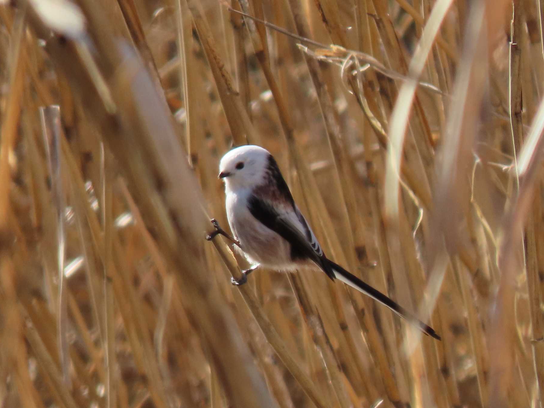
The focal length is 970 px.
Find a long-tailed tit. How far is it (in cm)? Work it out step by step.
Location: (279, 225)
Endpoints: (220, 169), (439, 338)
Size in the image = √((439 − 220)² + (338 − 169)²) = 277 px
Actual size ≈ 13.3 cm
Depth = focal length × actual size ÷ size in the image = 970 × 13.3 ÷ 277 = 46.6 cm
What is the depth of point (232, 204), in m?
0.470
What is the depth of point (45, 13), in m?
0.236
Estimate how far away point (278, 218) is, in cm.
46.7
